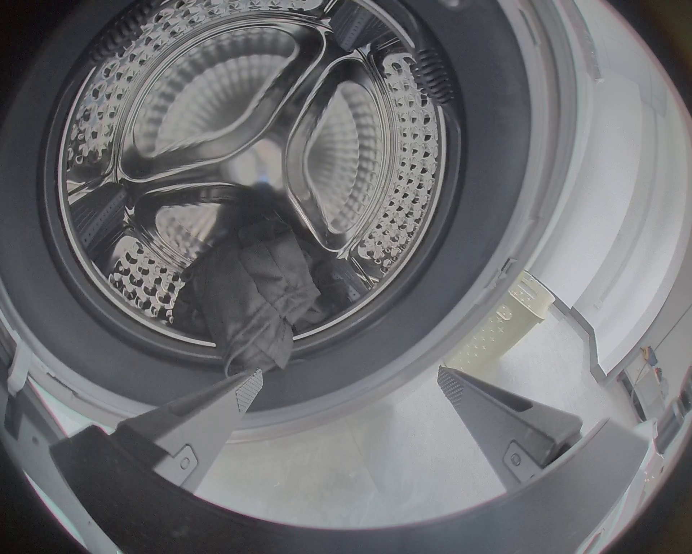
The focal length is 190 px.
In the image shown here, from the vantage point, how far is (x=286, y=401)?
148mm

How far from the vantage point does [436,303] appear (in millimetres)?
152

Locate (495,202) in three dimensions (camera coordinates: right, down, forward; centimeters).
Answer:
(9.9, -4.9, 9.8)

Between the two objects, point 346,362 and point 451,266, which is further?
point 346,362

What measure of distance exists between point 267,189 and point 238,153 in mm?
73

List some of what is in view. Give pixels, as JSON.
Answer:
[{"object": "steel drum", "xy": [338, 151]}, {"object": "dark garment", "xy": [251, 295]}]

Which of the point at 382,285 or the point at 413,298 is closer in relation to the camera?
the point at 413,298

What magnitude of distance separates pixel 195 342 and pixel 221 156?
0.247m

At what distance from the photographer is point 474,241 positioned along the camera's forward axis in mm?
120

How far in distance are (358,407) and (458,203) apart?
0.252 metres

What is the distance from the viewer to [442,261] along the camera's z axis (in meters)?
0.149

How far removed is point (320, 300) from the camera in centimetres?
22.0

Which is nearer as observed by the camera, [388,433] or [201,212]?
[201,212]

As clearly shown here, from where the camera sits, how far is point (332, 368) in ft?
0.573

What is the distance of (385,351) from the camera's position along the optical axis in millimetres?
171

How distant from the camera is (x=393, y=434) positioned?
0.376 m

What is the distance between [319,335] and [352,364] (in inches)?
1.98

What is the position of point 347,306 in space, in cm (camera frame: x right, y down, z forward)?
(0.3, 3.6, 22.0)
